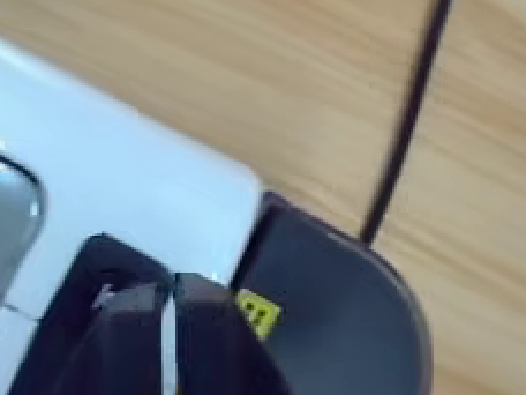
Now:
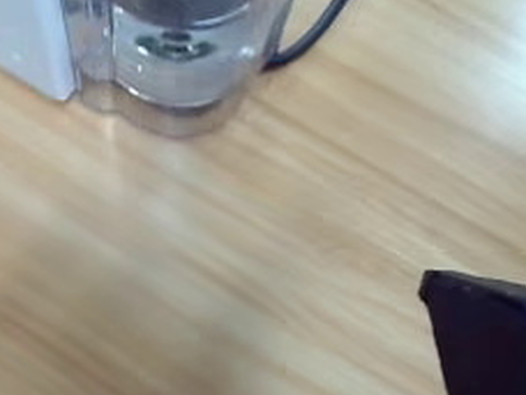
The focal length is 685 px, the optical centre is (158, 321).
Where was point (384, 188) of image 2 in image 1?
out of view
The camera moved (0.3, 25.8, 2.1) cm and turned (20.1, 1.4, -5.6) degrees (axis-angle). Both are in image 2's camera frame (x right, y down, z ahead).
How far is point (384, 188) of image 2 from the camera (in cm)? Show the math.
Same point in image 1: out of view, so can't triangulate
Depth: about 30.6 cm
